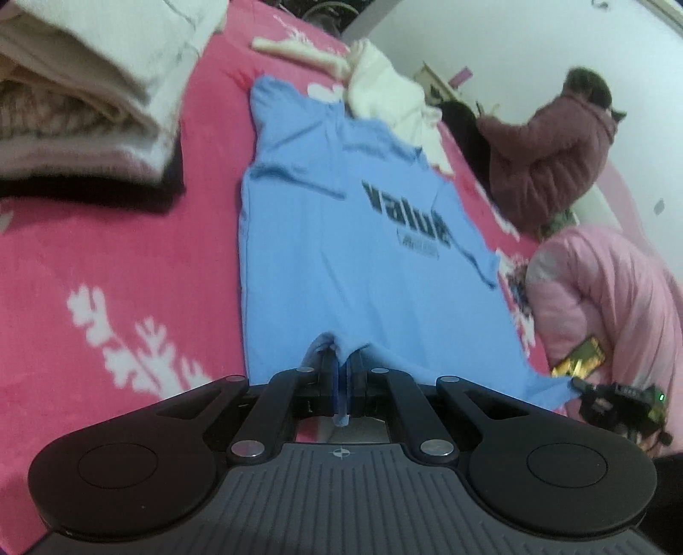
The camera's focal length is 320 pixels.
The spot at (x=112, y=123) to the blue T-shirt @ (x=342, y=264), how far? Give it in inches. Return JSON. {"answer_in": 8.3}
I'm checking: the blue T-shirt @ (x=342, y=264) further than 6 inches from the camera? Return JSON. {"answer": true}
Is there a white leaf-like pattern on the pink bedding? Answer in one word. Yes
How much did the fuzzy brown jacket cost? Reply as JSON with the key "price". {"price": "can't tell from the photo"}
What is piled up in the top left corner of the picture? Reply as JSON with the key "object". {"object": "a stack of folded cloth items"}
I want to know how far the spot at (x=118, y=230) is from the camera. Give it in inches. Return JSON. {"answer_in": 6.3}
